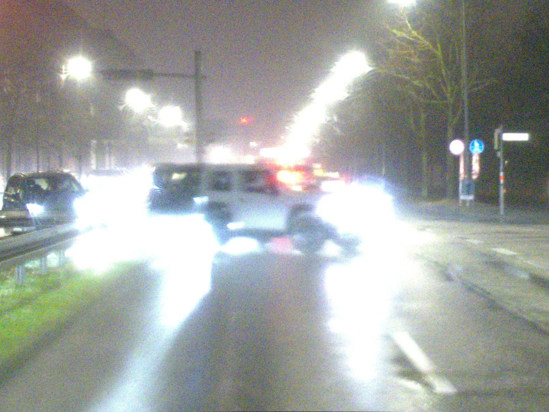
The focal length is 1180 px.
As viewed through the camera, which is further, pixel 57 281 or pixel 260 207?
pixel 260 207

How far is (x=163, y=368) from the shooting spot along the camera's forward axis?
9508 mm

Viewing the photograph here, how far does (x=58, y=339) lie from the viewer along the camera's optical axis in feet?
34.8

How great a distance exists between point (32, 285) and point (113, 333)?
2166 mm

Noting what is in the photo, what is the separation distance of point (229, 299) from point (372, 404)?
666 cm

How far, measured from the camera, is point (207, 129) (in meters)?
45.4

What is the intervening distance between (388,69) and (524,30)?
7.09 m

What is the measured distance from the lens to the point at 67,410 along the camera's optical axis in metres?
7.94

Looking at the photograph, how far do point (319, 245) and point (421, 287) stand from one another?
6.37m

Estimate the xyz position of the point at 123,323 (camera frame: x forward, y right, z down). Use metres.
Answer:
(12.38, -1.59, 1.22)

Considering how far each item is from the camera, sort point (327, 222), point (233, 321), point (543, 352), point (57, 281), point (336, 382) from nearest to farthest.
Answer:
1. point (336, 382)
2. point (543, 352)
3. point (233, 321)
4. point (57, 281)
5. point (327, 222)

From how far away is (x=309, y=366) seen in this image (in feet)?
32.1

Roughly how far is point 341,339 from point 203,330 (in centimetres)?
149

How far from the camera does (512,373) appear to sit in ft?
31.3

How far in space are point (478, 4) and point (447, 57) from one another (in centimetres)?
327

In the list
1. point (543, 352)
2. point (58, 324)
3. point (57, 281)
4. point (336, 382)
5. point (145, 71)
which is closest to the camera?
point (336, 382)

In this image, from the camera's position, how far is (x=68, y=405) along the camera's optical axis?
809 centimetres

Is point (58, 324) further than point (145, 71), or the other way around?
point (145, 71)

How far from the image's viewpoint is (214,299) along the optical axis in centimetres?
1480

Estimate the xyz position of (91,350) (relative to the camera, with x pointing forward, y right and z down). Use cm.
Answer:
(1056, -164, 129)

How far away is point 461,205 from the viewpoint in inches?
2081

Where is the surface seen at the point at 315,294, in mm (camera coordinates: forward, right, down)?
(15244, 532, 1141)
